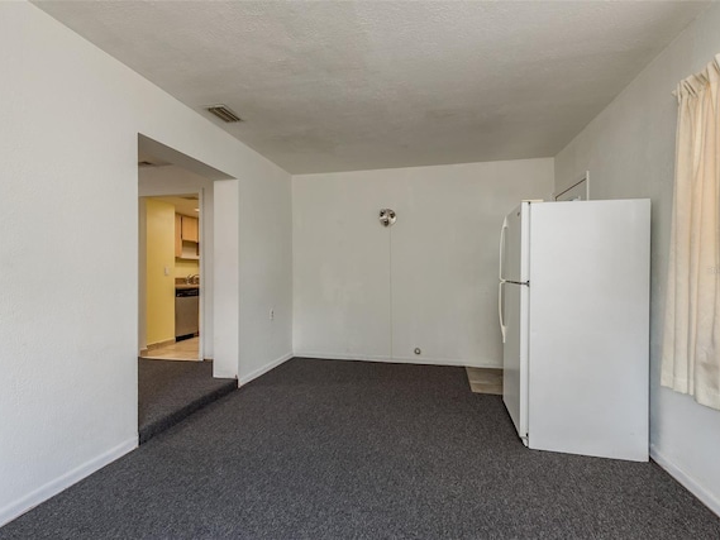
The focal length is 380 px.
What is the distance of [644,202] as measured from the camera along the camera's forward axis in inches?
91.1

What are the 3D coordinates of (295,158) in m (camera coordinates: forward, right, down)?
(4.23, -0.73, -1.25)

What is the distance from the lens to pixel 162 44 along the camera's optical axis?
208 cm

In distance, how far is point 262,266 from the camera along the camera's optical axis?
4.13m

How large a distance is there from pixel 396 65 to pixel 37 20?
73.5 inches

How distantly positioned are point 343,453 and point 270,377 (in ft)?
6.03

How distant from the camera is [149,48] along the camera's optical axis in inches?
83.3

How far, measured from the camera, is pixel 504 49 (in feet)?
7.16

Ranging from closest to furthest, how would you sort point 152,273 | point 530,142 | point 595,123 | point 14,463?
1. point 14,463
2. point 595,123
3. point 530,142
4. point 152,273

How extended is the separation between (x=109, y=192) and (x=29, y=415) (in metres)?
1.24

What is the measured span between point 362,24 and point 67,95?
1589 mm

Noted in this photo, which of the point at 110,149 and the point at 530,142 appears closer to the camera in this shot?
the point at 110,149

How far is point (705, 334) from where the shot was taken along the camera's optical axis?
175cm

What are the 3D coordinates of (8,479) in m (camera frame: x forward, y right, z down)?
(1.66, -1.60, 0.95)

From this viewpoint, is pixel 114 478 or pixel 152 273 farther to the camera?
pixel 152 273

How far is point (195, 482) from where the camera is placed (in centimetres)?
201

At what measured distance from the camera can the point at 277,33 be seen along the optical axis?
6.53 ft

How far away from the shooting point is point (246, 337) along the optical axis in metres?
3.75

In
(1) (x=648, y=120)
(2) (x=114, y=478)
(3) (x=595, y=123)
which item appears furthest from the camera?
(3) (x=595, y=123)

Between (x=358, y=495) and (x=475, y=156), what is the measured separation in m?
3.57

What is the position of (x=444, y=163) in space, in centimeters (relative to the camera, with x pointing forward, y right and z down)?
(453, 100, -126)

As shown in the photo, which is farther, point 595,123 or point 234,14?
point 595,123

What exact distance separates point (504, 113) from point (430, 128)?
61 centimetres
